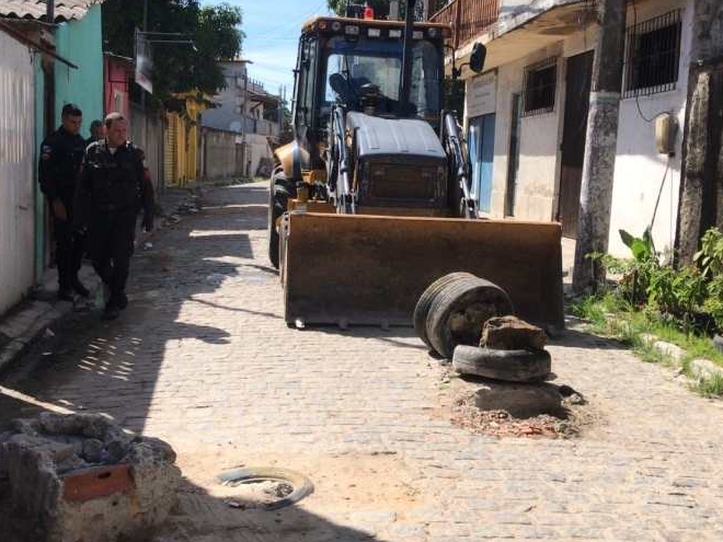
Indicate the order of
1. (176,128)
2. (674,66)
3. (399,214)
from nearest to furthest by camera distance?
(399,214) < (674,66) < (176,128)

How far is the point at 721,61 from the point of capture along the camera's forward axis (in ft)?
29.7

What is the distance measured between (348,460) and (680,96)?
7477mm

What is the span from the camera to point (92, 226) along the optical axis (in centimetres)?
812

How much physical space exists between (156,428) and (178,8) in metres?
18.7

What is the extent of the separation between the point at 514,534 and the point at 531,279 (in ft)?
14.5

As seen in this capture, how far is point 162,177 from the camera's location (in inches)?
1060

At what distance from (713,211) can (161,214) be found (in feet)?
42.2

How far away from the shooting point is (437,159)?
342 inches

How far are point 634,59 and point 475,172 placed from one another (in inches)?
378

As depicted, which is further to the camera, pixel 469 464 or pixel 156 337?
pixel 156 337

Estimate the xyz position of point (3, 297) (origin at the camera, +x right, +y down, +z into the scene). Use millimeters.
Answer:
(-3002, 221, 7545)

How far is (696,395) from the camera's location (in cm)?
627

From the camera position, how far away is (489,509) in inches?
159

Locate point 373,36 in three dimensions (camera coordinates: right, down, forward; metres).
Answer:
(0.13, -2.60, 10.06)

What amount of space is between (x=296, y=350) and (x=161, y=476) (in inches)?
138

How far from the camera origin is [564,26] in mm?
13951

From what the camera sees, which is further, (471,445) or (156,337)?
(156,337)

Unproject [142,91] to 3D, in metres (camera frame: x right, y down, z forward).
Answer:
(-5.49, -4.51, 22.65)

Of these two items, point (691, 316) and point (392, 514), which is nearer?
point (392, 514)

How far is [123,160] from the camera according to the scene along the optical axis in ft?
26.2

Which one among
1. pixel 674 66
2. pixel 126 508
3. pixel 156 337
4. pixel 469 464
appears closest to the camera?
pixel 126 508

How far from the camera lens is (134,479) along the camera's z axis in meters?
3.38
